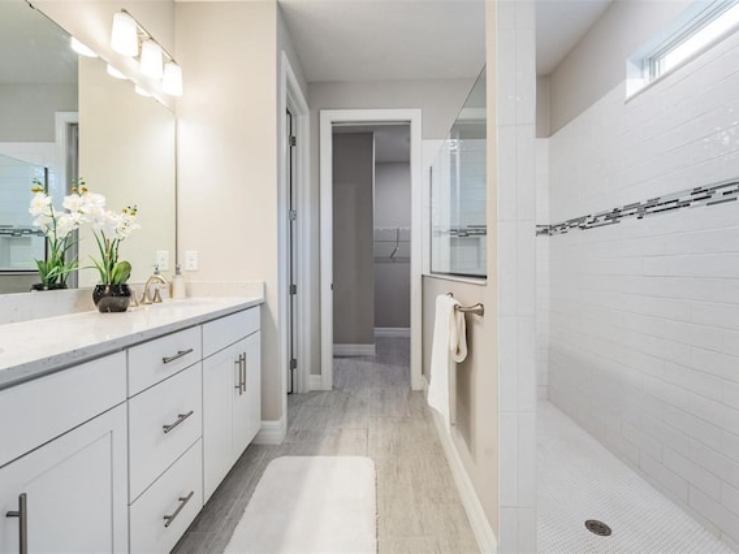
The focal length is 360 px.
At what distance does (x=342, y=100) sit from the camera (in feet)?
10.2

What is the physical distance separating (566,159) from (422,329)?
67.5 inches

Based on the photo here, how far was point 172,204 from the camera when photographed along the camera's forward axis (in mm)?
2141

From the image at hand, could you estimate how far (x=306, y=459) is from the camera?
1936mm

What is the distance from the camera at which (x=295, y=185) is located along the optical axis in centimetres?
298

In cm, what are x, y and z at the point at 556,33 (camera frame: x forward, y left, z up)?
(245, -126, 165)

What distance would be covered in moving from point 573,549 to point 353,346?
3.31m

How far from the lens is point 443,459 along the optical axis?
193 cm

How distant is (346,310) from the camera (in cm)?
450

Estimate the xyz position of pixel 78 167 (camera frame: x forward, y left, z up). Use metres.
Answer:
(1.49, 1.19, 0.45)

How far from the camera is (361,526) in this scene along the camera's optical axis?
1.43 meters

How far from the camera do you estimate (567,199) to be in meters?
2.62

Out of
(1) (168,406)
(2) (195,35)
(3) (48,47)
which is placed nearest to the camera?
(1) (168,406)

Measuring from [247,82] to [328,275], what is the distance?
155 centimetres

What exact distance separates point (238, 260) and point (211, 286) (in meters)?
0.22

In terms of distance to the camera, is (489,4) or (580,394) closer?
(489,4)

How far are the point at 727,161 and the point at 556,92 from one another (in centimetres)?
183

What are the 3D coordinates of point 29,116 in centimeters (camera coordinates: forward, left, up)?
(131, 122, 58)

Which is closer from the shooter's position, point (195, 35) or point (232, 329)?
point (232, 329)

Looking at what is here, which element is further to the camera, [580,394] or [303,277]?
[303,277]

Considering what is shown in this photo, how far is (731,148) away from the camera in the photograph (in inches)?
54.5

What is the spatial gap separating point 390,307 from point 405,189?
187 centimetres

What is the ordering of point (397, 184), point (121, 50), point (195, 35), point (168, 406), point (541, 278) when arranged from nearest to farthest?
1. point (168, 406)
2. point (121, 50)
3. point (195, 35)
4. point (541, 278)
5. point (397, 184)
